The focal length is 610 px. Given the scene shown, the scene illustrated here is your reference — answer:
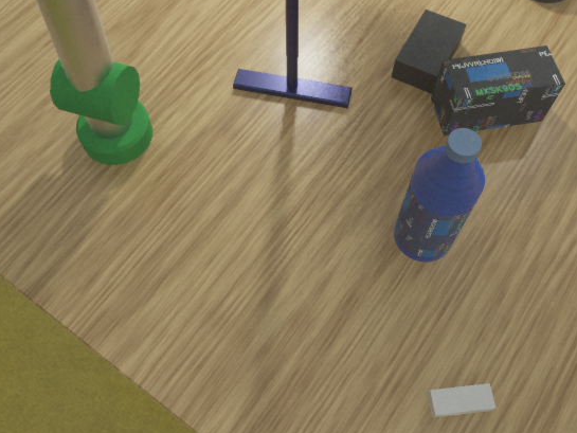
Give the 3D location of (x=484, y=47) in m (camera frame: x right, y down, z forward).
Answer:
(0.278, -0.241, 0.860)

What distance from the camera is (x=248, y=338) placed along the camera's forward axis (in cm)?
67.5

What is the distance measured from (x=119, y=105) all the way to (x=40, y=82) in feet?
0.73

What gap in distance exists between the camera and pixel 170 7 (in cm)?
90.0

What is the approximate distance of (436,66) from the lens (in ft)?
2.62

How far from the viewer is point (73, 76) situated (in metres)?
0.66

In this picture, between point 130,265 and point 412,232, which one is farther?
point 130,265

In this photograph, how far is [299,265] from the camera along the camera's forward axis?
71.4 cm

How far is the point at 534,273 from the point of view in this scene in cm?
70.7

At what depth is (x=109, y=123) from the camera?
28.62 inches

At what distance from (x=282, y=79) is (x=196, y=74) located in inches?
4.83

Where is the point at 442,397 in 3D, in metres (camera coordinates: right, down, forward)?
(0.158, 0.186, 0.629)

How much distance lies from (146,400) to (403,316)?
965 millimetres

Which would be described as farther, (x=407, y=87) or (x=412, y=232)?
(x=407, y=87)

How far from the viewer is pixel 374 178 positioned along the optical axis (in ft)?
2.51

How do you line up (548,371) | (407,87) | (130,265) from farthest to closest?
(407,87), (130,265), (548,371)

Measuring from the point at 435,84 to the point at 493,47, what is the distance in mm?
139
